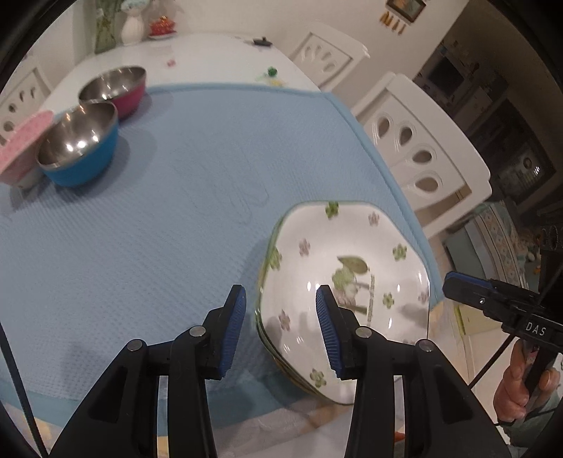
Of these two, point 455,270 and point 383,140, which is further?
point 455,270

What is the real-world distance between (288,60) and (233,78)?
31.7cm

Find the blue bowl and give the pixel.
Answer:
(78, 151)

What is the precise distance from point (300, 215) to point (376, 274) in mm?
109

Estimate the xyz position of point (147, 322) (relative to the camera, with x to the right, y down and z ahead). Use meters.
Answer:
(-0.114, 0.076, 0.153)

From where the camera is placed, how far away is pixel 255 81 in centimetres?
40.0

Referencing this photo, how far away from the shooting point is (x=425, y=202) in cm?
38.5

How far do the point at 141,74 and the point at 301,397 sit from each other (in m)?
0.47

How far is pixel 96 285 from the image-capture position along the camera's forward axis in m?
0.15

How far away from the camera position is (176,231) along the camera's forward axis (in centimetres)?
19.8

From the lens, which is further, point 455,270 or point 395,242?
point 455,270

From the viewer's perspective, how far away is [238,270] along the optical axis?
0.659 feet

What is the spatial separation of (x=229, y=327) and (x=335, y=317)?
0.151 ft

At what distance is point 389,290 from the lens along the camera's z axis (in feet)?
0.70

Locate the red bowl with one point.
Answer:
(115, 89)

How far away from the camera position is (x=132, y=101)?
223 millimetres

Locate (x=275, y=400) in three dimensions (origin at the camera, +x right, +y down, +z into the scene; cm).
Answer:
(-0.3, 14.9, 15.4)

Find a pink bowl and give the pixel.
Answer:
(21, 154)

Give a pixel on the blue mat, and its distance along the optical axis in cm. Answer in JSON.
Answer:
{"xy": [148, 218], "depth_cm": 19.4}

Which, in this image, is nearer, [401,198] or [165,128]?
[165,128]

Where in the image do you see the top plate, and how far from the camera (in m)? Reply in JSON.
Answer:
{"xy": [348, 292], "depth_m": 0.200}

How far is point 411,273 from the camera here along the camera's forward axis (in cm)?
21.1
